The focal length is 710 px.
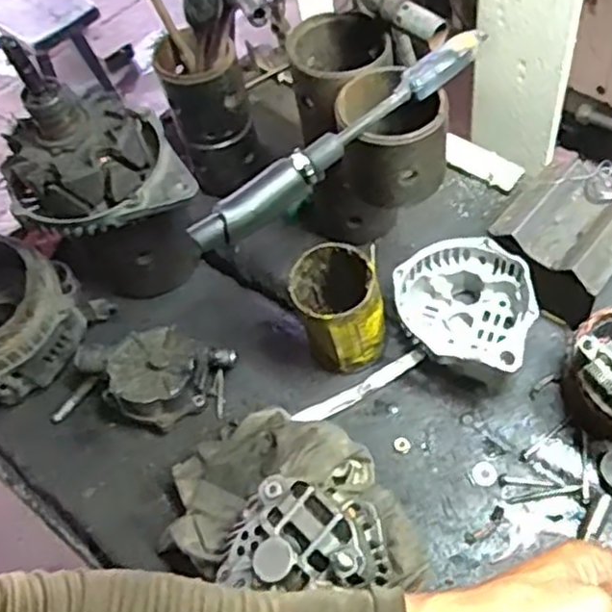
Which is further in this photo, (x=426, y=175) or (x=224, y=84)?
(x=224, y=84)

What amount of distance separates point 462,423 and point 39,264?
414 mm

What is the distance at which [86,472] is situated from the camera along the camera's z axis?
0.693 metres

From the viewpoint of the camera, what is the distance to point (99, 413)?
715 millimetres

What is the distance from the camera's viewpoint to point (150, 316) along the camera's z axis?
77.8 centimetres

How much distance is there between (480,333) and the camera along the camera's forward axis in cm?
67.2

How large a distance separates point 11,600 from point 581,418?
0.465 m

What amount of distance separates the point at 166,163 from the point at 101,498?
0.309 m

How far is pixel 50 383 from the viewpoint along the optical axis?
746 mm

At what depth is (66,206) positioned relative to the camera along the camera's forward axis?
0.671 metres

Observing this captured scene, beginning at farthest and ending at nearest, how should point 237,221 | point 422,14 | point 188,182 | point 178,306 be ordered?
point 178,306 → point 188,182 → point 422,14 → point 237,221

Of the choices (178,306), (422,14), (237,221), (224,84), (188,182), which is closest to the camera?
(237,221)

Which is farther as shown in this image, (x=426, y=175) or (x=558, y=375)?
(x=558, y=375)

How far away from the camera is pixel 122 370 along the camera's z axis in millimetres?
676

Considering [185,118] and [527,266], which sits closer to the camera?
[527,266]

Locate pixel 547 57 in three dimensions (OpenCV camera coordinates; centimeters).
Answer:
(28.8, -29.8, 80.4)

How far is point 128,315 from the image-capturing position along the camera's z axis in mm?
781

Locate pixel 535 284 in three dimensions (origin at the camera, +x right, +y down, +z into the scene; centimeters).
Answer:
(21.4, -2.1, 63.6)

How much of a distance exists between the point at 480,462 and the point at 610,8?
2.572ft

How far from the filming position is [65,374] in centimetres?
75.5

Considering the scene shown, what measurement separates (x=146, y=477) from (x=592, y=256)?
0.454 meters

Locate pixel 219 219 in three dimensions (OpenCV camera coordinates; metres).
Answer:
(-0.057, -0.060, 0.500)

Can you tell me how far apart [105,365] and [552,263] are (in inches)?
16.64
